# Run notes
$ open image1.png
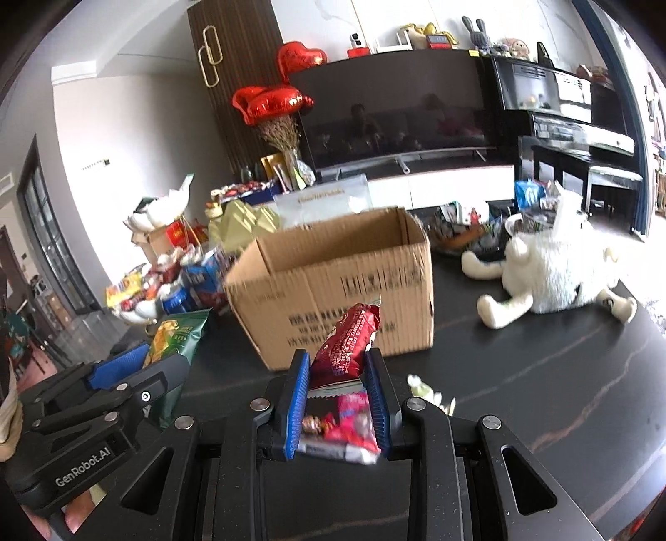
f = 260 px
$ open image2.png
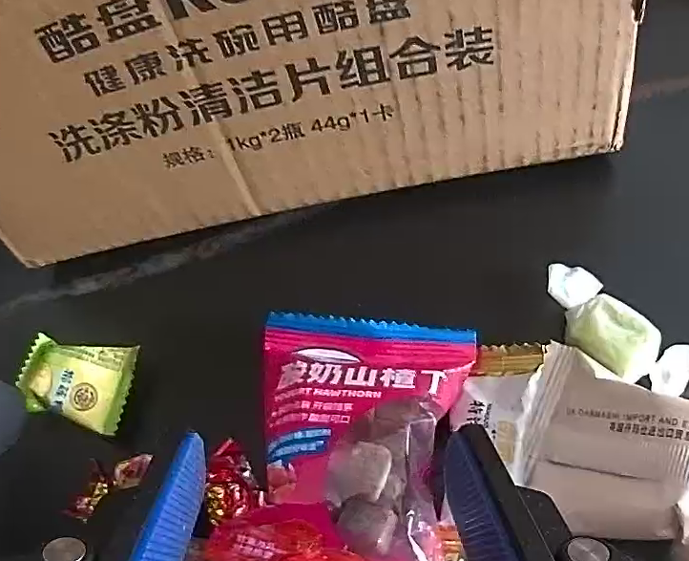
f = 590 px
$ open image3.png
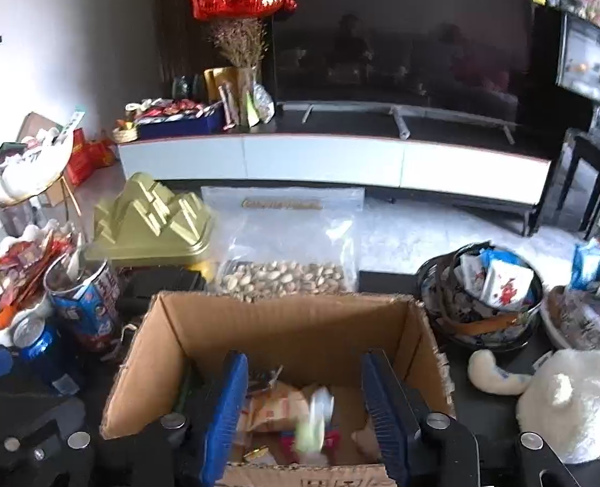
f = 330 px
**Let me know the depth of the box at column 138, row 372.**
8.9 inches

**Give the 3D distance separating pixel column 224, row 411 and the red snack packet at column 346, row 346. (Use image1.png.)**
11.2 inches

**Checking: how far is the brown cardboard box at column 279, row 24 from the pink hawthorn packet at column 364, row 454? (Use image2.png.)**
4.1 inches

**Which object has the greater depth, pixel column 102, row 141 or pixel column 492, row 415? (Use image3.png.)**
Pixel column 102, row 141

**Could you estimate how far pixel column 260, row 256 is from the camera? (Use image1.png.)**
15.4 inches

